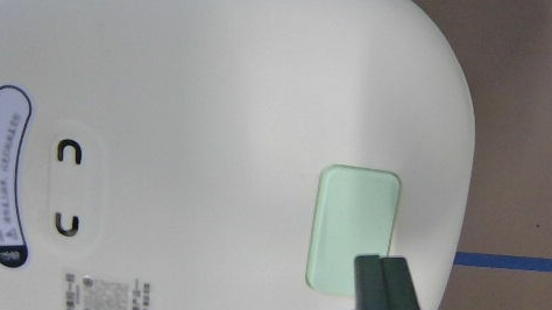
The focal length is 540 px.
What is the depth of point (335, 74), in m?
0.17
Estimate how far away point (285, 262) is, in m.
0.18
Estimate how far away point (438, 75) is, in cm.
17.3
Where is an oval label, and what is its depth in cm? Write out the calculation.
Pixel: (4, 177)
Opposite edges: (2, 263), (6, 86)
Apparent span = √((6 - 2)² + (263 - 86)²) = 177 px
Physical span ≈ 6.1 cm
Depth = focal length × physical span / apparent span = 540 × 6.1 / 177 = 18.6 cm
